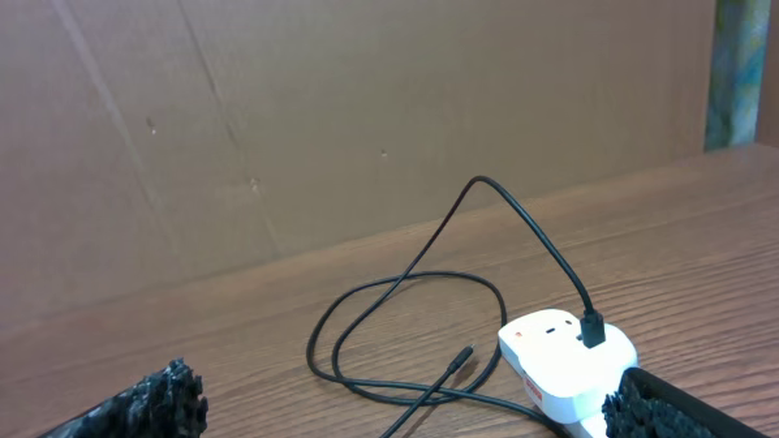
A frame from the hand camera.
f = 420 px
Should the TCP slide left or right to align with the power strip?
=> right
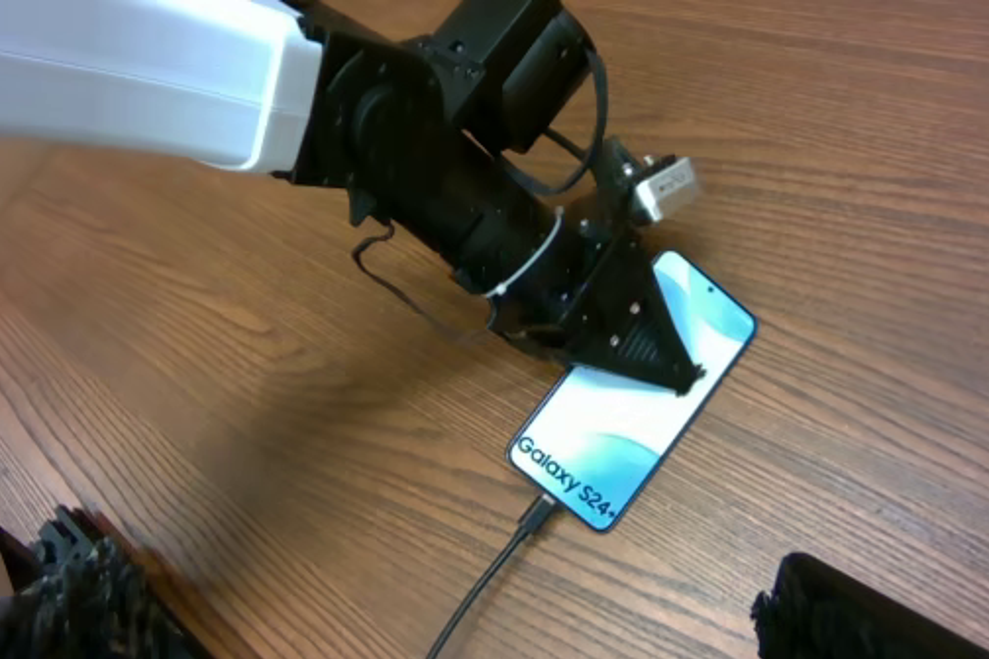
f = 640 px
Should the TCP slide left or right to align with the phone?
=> right
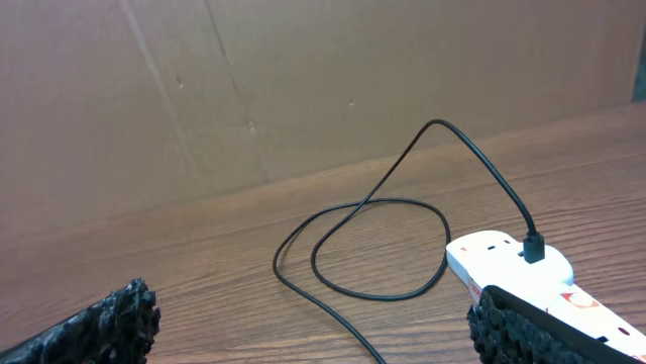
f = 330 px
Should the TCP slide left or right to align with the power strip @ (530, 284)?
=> right
